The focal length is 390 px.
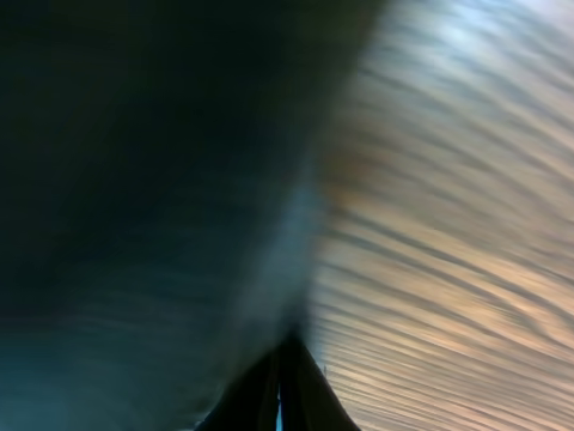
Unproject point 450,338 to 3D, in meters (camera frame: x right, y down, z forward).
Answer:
(0.045, 0.034, 0.106)

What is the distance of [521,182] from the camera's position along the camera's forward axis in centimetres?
7.8

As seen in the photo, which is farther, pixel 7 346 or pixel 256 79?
pixel 7 346

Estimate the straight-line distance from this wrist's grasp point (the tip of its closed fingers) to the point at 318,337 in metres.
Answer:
0.016

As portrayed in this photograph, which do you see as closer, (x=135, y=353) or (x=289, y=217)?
(x=289, y=217)

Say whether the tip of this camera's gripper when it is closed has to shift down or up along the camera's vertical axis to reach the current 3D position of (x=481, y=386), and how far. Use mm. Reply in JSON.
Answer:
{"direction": "down", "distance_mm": 19}

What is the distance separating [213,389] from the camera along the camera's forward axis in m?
0.118

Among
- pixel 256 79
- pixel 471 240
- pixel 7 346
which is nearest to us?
pixel 256 79

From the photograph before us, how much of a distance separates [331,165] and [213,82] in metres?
0.026

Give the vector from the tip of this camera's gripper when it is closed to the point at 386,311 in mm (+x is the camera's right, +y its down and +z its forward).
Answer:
(28, -9, 5)

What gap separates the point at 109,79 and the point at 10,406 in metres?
0.118

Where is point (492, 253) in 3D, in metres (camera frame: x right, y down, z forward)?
(0.047, 0.009, 0.088)

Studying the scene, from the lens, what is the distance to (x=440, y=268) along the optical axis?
0.300 ft

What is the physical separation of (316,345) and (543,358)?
0.217 feet

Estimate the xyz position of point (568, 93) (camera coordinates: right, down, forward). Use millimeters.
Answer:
(49, -21, 67)

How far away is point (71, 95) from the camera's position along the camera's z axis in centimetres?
6.8

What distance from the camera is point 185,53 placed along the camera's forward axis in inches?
2.49

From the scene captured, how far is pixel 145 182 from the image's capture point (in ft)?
0.254

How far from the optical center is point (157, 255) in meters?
0.088

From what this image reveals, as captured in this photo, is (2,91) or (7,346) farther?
(7,346)

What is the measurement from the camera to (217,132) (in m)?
0.071

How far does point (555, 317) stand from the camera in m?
0.101

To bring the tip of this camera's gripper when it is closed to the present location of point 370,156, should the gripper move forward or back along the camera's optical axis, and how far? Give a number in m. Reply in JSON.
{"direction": "back", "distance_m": 0.021}

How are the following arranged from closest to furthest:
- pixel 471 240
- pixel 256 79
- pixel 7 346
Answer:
pixel 256 79
pixel 471 240
pixel 7 346

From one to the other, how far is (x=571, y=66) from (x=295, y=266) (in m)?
0.063

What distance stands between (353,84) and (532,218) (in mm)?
50

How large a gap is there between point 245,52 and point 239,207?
3.0 centimetres
